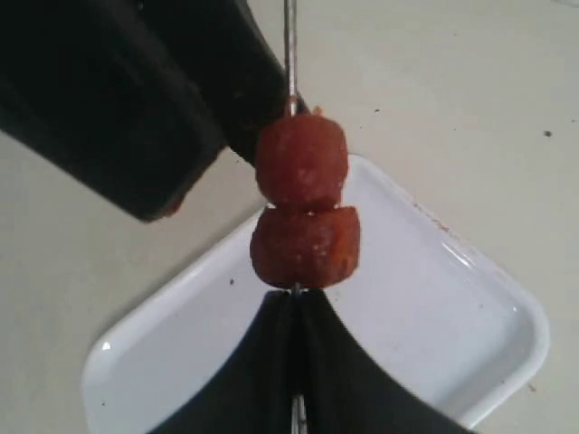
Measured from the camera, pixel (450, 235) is 272 millimetres away.
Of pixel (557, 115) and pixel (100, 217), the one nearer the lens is pixel (557, 115).
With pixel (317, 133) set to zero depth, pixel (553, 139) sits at 183 millimetres.
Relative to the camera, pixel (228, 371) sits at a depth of 80 millimetres.
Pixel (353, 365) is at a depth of 80 millimetres.
